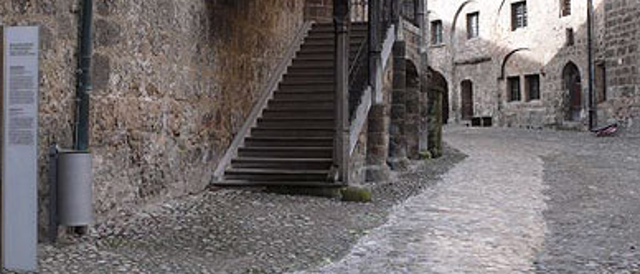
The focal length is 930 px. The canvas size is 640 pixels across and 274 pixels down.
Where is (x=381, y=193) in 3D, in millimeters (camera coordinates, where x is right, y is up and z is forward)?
(755, -702, 11602)

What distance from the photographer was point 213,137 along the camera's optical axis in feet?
35.8

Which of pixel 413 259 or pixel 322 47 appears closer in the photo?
pixel 413 259

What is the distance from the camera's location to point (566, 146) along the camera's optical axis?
20.8m

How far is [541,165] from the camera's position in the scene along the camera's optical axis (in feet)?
51.9

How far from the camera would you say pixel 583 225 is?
8879mm

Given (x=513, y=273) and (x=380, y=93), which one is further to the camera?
(x=380, y=93)

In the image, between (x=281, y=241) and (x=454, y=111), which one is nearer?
(x=281, y=241)

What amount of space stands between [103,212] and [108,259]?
1.47m

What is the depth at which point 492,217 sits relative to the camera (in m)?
9.49

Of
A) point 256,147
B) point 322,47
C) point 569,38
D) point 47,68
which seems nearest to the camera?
point 47,68

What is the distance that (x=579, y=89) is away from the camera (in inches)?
1175

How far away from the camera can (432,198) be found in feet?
36.7

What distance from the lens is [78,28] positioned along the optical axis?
759 cm

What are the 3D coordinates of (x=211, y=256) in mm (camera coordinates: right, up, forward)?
(-809, -895, 6928)

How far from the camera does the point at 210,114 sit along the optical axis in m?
10.8

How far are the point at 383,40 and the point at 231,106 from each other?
121 inches

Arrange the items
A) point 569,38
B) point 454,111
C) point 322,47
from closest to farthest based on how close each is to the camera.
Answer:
1. point 322,47
2. point 569,38
3. point 454,111

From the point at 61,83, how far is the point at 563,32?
24.8m

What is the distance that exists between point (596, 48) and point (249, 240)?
22346 mm

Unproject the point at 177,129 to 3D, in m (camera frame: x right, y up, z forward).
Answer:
(-1.50, 0.08, 9.74)

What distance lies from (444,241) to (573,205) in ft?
10.7

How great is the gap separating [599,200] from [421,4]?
7.87 meters
